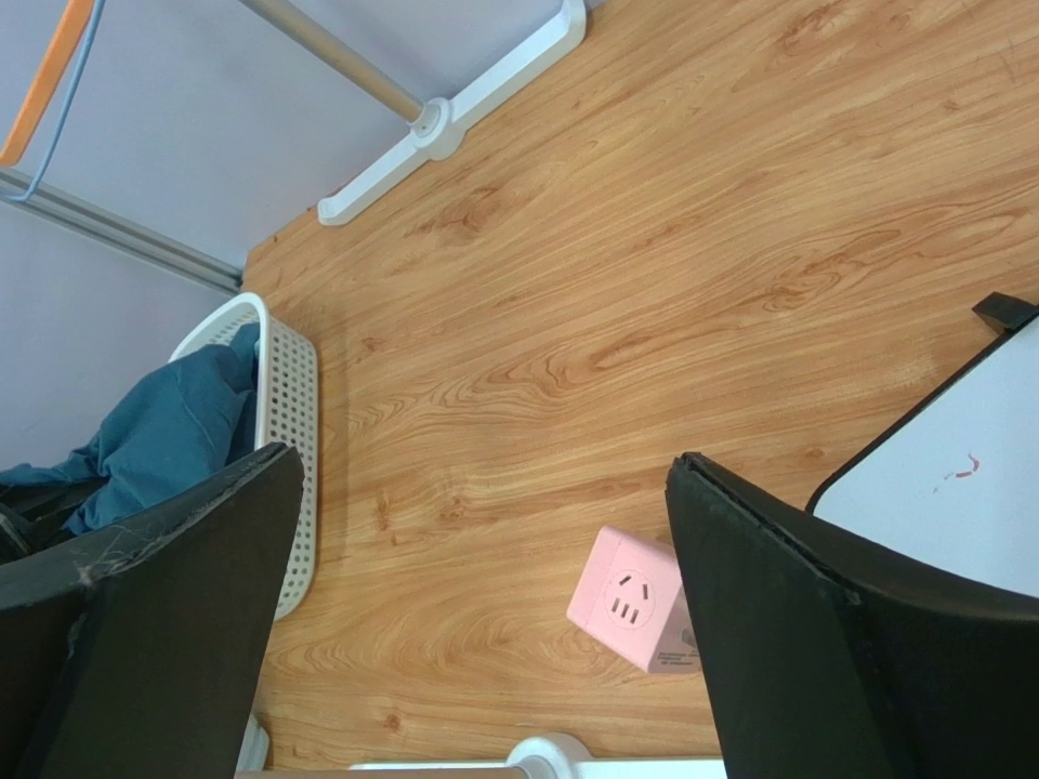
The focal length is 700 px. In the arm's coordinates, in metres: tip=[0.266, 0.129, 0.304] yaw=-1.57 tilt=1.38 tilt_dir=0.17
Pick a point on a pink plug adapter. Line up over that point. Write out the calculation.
Pink plug adapter: at (626, 609)
Where the gripper would land: (875, 602)
Gap right in the image ~ -0.107 m
Gap up in the image ~ 0.001 m
Image right, in the arm's axes = (cos(yaw), sin(yaw)) = (cos(-1.57), sin(-1.57)) = (0.001, -1.000)
Image up, in the arm's axes = (-sin(yaw), cos(yaw)) = (1.000, 0.001)
Move = gap right * image right + gap up * image up = -0.107 * (0.001, -1.000) + 0.001 * (1.000, 0.001) = (0.001, 0.107) m
Target = tip + move = (0.266, 0.129) + (0.001, 0.107) = (0.267, 0.236) m
Distance to move = sqrt(0.001**2 + 0.107**2) = 0.107 m
Lined up before moving (within 0.02 m)? 0.107 >= 0.02, so no
